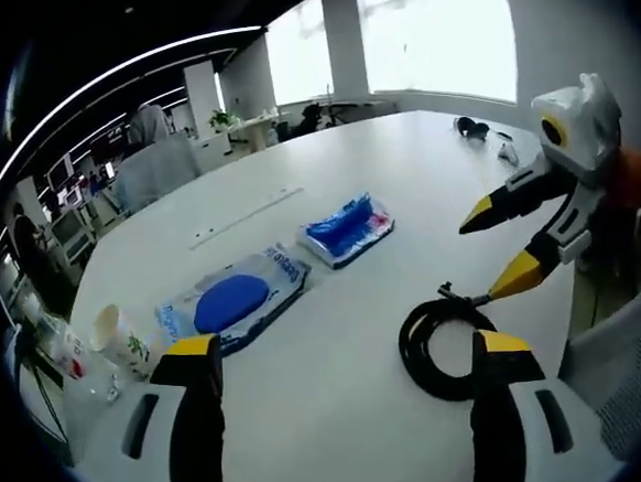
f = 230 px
Q1. What's the camera depth reading for the spot at pixel x=394, y=75? Round it.
A1. 2.0m

Q2. Under 0.73m from the camera, the white round tabletop at x=405, y=177?
A2. yes

Q3. Please report how much more distance separates the camera from the spot at pixel x=239, y=121 than from the spot at pixel x=274, y=173. Round it.
A3. 2.4m

